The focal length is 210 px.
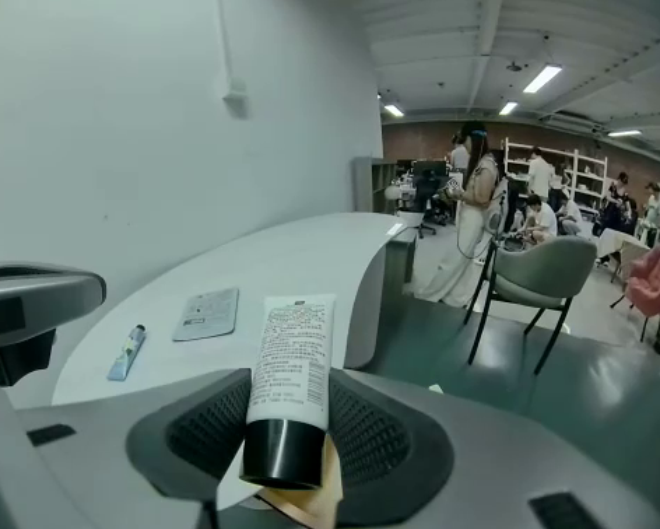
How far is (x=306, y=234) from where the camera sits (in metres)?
0.78

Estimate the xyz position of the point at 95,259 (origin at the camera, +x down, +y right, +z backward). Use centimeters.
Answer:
(-1.5, -61.0, -35.3)

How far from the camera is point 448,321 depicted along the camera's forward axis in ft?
4.62

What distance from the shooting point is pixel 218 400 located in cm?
7.3

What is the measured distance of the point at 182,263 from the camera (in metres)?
0.58

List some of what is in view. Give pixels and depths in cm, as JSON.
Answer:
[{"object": "white tube", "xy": [291, 346], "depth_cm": 11.0}]

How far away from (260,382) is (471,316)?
1.74m

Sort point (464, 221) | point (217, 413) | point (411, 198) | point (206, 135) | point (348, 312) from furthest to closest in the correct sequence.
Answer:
point (411, 198) > point (464, 221) > point (206, 135) > point (348, 312) > point (217, 413)

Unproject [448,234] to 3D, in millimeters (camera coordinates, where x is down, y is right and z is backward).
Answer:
(-549, 2204, -3774)

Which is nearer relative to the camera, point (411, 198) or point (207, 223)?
point (207, 223)

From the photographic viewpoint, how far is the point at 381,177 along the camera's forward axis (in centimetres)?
176.1

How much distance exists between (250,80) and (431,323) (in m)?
1.70

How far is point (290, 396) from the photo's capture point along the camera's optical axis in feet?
0.30

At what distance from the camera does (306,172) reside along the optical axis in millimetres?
1103

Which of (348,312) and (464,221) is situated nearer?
(348,312)

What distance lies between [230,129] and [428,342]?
4.960 feet

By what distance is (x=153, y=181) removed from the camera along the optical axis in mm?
461

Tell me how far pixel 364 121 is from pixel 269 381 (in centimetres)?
211.1
